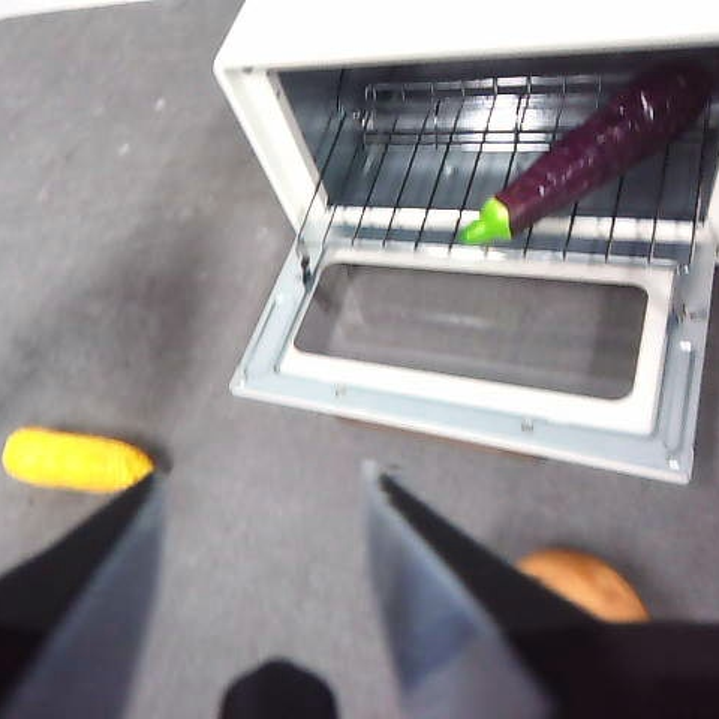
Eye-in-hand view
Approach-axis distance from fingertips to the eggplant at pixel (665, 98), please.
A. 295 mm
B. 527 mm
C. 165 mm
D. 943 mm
A
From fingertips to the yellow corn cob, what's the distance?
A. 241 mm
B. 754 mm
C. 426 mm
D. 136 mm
C
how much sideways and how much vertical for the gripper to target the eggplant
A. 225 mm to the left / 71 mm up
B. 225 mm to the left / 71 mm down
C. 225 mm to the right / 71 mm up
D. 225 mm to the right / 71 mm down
C
